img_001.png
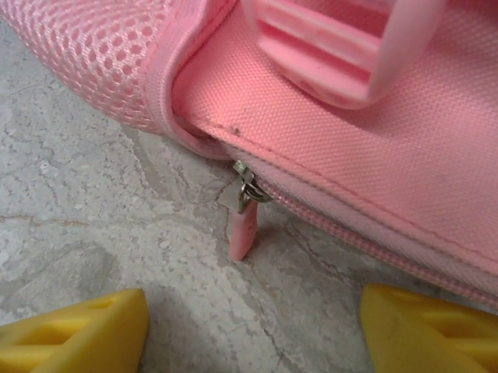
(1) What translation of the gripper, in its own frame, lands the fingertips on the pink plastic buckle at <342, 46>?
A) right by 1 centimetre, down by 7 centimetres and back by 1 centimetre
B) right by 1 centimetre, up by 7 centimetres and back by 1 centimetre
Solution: B) right by 1 centimetre, up by 7 centimetres and back by 1 centimetre
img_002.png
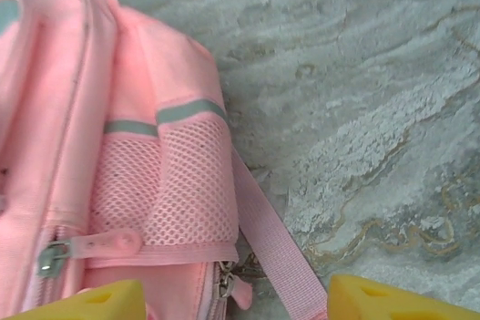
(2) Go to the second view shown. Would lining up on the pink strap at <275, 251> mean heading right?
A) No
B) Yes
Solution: B) Yes
